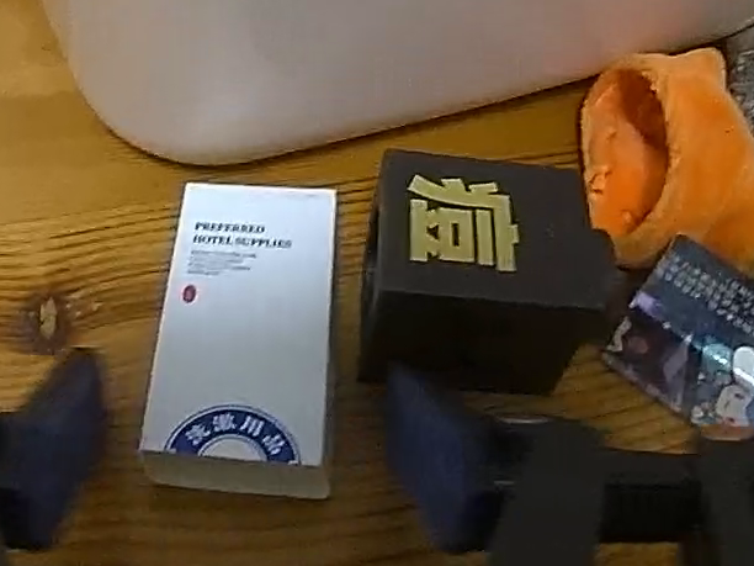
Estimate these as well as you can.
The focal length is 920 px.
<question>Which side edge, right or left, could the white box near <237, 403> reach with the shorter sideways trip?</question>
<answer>Left.</answer>
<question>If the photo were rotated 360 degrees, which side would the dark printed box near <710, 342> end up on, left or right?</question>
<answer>Right.</answer>
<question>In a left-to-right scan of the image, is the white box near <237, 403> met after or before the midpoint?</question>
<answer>Before.</answer>
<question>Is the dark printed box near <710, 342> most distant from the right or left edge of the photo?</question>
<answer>Left.</answer>
